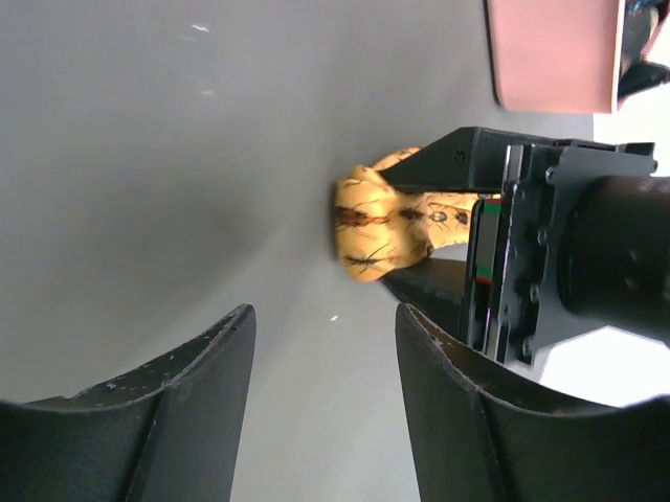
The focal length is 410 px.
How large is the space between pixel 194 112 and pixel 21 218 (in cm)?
6.3

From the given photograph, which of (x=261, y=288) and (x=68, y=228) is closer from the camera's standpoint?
(x=68, y=228)

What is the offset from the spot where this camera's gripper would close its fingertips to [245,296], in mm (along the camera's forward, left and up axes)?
(27, 35, 2)

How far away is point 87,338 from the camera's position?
0.131 m

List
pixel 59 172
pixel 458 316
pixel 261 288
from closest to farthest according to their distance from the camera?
pixel 59 172
pixel 458 316
pixel 261 288

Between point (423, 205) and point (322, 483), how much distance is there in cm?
17.4

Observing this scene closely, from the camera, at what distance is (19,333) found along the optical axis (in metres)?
0.116

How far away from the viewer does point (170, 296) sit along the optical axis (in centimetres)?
14.9

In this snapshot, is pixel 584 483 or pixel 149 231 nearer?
pixel 584 483

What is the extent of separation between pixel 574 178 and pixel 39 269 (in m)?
0.175

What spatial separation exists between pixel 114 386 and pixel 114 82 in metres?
0.094

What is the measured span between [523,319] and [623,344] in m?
0.657

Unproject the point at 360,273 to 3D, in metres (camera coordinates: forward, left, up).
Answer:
(0.196, -0.012, -0.009)

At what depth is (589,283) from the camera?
5.53 inches

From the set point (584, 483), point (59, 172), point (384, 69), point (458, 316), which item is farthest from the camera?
point (384, 69)

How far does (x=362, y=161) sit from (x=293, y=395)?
127mm

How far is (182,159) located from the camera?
0.144m

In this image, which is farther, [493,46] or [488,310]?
[493,46]

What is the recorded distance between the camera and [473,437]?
6.9 centimetres

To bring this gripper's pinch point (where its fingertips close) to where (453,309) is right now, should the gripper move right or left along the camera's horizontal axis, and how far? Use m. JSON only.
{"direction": "right", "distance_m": 0.051}

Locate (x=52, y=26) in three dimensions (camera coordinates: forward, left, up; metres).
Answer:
(0.110, 0.076, 0.062)

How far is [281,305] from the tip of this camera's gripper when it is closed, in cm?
4.8

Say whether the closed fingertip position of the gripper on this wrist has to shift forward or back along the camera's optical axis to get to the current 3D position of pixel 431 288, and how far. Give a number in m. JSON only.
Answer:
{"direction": "forward", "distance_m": 0.024}

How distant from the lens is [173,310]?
0.496ft

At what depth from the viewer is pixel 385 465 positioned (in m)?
0.300

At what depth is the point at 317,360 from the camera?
8.64 inches

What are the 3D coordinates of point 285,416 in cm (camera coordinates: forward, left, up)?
(20.8, 2.5, -8.3)
